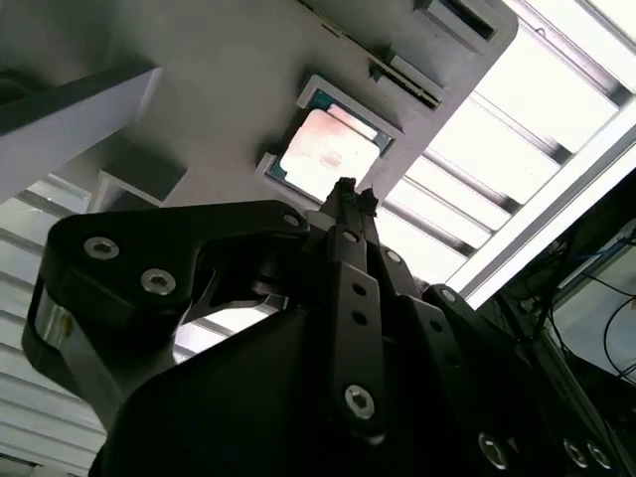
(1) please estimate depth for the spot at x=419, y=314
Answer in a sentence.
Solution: It's roughly 96 mm from the lens.
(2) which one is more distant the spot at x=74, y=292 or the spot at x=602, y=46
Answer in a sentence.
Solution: The spot at x=602, y=46 is deeper.
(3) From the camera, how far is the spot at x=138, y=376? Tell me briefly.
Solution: Looks like 67 mm.
